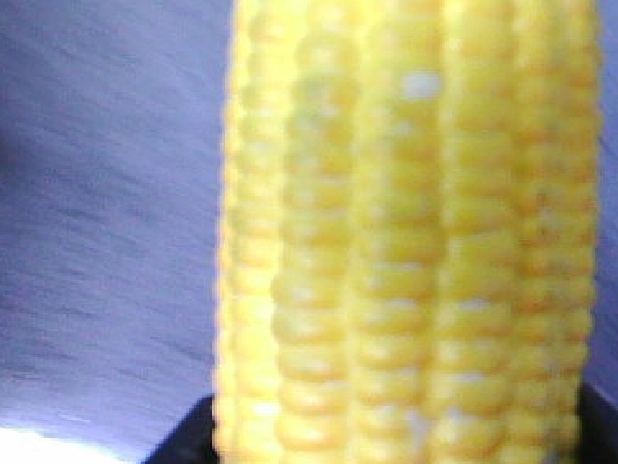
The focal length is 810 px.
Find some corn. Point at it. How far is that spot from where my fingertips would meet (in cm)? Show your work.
Where the fingertips would meet: pixel (402, 451), depth ≈ 11.7 cm
Corn: pixel (406, 239), depth ≈ 7.8 cm
Ahead = object depth − fingertip depth = 7.8 − 11.7 = -3.9 cm
Right of the fingertips ≈ -0.1 cm
Down from the fingertips ≈ -3.1 cm
Total distance = √(ahead² + right² + down²) = √((-3.9)² + (-0.1)² + (-3.1)²) = 5.0 cm
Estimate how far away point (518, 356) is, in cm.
8.2
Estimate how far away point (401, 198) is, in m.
0.078
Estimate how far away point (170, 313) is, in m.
0.279
